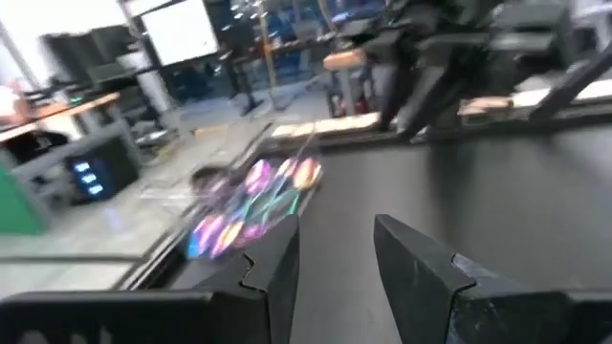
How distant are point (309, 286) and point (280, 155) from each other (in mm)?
328

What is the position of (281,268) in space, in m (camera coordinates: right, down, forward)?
(-0.006, 0.021, 0.070)

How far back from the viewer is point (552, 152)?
41.5cm

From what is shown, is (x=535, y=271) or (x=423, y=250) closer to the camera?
(x=423, y=250)

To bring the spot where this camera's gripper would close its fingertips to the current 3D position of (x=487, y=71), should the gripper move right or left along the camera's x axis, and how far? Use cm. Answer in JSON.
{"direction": "right", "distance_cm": 11.9}

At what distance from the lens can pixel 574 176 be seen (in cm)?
36.1

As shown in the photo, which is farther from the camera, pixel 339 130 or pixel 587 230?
pixel 339 130

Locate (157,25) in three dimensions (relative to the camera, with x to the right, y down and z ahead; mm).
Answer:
(-1989, -1963, 4021)

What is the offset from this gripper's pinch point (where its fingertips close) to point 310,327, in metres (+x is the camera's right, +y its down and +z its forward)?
(-0.009, 0.115, 0.161)

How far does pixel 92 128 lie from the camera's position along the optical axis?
3361mm

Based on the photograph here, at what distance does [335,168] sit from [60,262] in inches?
94.27

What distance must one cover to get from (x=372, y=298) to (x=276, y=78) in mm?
4113

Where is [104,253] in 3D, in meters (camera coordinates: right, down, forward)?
(-1.346, 0.518, 2.021)

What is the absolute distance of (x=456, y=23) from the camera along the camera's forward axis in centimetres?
21.9

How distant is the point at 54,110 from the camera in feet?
8.87

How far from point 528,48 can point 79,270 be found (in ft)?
7.98

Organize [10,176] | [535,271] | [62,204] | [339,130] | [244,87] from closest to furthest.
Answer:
[535,271]
[339,130]
[10,176]
[62,204]
[244,87]

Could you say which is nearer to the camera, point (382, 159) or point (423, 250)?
point (423, 250)

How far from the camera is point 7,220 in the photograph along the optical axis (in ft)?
8.51

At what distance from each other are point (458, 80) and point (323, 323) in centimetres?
22.6

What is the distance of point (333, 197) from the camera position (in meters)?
0.45

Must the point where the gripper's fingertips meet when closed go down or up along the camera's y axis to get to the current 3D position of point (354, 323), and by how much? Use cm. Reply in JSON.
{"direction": "down", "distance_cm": 10.8}

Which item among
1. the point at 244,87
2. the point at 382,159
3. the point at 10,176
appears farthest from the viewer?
the point at 244,87

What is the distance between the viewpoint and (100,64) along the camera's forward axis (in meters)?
3.34

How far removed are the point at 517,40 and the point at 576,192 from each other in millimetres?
233

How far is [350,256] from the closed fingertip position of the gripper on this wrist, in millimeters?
239

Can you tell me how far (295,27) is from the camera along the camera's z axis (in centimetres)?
364.9
